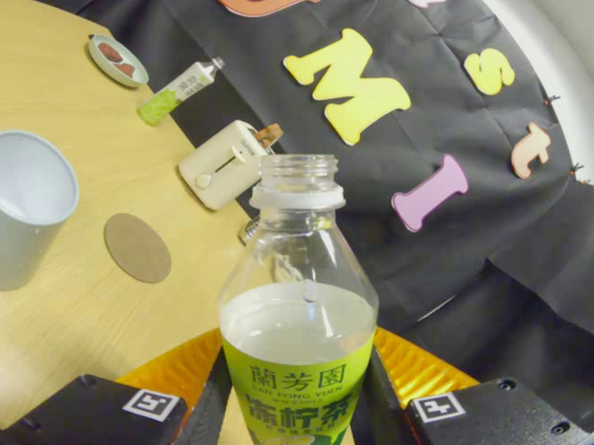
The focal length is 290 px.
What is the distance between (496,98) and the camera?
755 mm

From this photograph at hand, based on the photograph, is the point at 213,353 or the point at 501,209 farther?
the point at 501,209

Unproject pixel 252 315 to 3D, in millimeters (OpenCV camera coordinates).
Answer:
(-16, 37, 96)

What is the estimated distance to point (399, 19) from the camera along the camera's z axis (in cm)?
67.3

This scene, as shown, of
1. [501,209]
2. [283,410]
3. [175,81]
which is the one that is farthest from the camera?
[501,209]

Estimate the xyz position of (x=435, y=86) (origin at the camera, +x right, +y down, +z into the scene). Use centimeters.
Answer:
(44.4, -49.9, 75.8)

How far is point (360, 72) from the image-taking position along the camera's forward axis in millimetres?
743

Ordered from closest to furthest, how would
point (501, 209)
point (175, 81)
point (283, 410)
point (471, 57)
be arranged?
point (283, 410), point (175, 81), point (471, 57), point (501, 209)

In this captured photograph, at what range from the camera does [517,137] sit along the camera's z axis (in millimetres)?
794

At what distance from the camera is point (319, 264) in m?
0.10

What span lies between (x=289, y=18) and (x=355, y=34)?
21.1 cm

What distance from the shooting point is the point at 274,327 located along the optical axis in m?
0.09

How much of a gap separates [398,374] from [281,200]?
87mm

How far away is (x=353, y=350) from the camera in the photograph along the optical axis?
93 millimetres

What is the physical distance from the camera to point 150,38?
605 mm

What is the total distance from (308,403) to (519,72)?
1.29m

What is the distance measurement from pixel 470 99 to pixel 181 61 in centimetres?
92.8

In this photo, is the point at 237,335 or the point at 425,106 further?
the point at 425,106

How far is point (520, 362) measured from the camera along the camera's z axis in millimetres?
568

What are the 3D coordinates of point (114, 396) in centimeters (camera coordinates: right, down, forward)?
(-5.8, 6.5, 6.1)

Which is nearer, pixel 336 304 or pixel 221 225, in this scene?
pixel 336 304

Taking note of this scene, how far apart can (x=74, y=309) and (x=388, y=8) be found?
112.4cm

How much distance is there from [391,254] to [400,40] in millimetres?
827
